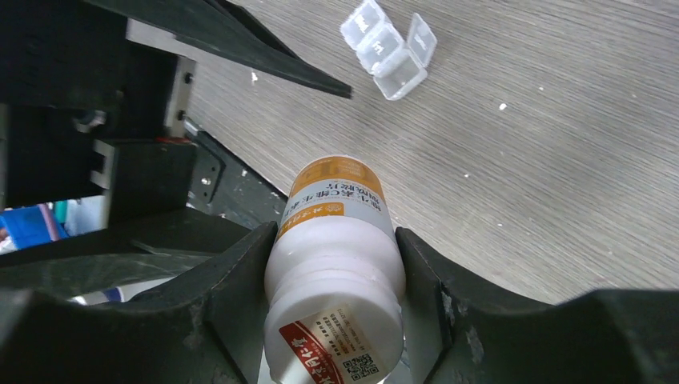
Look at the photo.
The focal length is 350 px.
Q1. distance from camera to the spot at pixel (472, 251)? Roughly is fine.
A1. Somewhere near 0.30 metres.

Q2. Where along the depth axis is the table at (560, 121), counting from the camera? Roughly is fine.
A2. 0.26 metres, roughly.

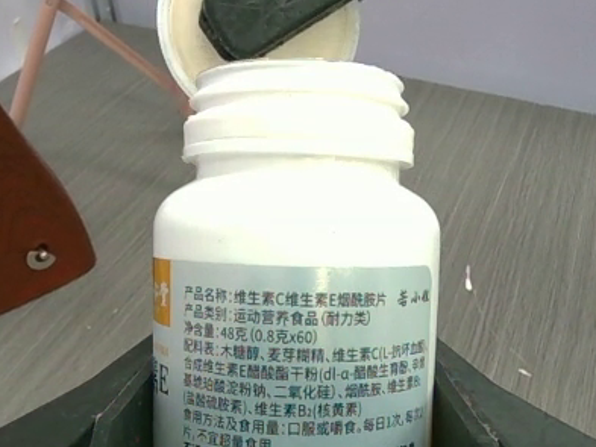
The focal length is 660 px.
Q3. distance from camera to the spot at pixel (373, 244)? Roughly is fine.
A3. Somewhere near 0.10 metres.

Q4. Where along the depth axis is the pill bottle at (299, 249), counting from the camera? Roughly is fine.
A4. 0.09 metres, roughly.

